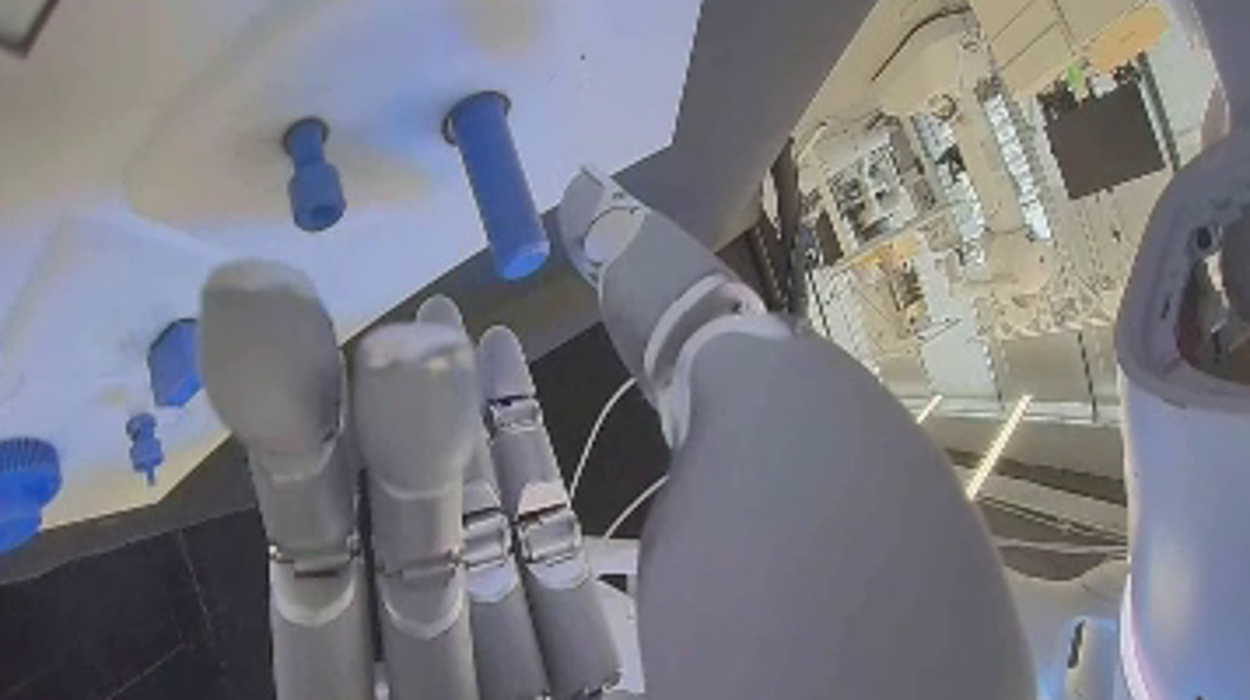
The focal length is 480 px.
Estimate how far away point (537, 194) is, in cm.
20.6
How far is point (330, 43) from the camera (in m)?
0.076
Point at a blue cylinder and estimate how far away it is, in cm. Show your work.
Position in the image: (498, 187)
Edges: (471, 95), (521, 274)
Apparent size = √((521 - 471)² + (274 - 95)²) = 186 px
Real size ≈ 4.6 cm
Depth = focal length × real size / apparent size = 480 × 4.6 / 186 = 11.9 cm
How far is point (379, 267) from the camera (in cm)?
17.7
